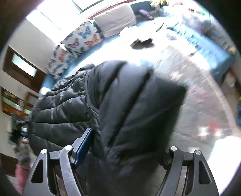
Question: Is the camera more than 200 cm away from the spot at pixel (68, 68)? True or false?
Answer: false

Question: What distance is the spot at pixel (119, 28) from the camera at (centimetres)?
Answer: 99 cm

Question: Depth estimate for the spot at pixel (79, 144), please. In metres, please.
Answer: 0.08 m

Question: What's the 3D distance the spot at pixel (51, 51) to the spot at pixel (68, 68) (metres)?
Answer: 0.54 m

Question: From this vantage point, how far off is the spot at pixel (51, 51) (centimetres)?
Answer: 110 cm

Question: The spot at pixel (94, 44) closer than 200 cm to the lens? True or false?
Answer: true

